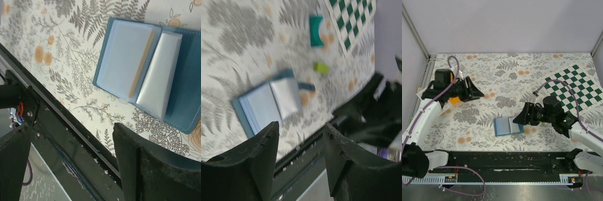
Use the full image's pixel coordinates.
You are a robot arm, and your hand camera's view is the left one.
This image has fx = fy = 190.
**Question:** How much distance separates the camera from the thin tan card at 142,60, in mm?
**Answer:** Around 245 millimeters.

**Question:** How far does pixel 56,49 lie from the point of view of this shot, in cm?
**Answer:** Around 38.2 centimeters.

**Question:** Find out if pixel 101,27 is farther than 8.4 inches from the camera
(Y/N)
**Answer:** Y.

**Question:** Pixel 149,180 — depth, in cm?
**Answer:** Around 8.2 centimeters.

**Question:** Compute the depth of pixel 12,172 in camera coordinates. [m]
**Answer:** Around 0.098 meters.

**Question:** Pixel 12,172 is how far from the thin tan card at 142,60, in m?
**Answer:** Around 0.197 meters.

